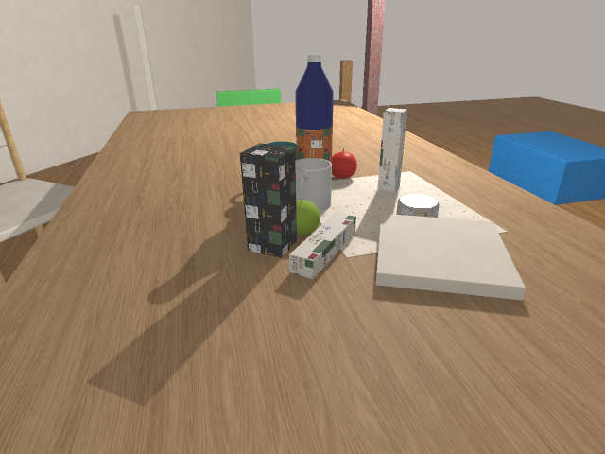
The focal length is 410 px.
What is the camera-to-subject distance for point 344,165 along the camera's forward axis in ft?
3.413

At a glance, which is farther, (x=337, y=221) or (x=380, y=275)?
(x=337, y=221)

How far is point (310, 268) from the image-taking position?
65.6 centimetres

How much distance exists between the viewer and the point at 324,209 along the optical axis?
0.904m

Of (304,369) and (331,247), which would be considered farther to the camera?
(331,247)

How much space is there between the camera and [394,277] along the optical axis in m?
0.633

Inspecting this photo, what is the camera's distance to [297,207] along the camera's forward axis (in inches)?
30.37

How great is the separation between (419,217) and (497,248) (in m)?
0.164

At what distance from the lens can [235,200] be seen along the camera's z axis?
96.2 cm

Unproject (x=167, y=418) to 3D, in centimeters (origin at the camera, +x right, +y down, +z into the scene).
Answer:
(-14.4, 20.4, 43.4)

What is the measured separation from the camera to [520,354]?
0.512 meters

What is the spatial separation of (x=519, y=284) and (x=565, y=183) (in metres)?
2.248

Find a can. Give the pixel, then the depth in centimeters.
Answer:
[418, 205], 83.7 centimeters

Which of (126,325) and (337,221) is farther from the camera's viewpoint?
(337,221)

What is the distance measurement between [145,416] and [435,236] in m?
0.543

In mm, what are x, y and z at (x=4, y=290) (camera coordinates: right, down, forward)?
(-474, 101, 646)

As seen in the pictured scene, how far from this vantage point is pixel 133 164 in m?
1.223

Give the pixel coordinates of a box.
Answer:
(391, 148)

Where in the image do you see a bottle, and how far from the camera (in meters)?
(314, 113), 0.914 meters

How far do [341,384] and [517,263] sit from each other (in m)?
0.417
